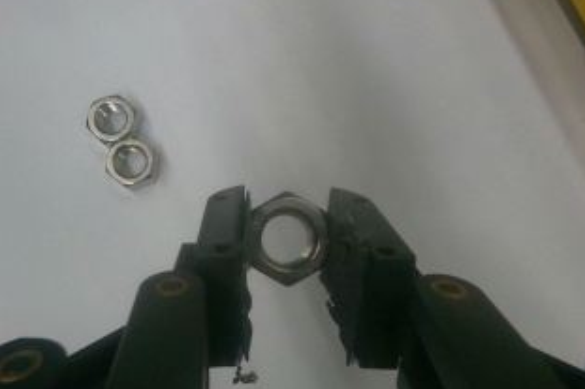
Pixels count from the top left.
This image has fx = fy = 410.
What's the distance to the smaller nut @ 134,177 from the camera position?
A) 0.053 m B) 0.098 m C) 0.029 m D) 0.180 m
D)
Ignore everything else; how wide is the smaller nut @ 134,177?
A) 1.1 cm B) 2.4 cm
B)
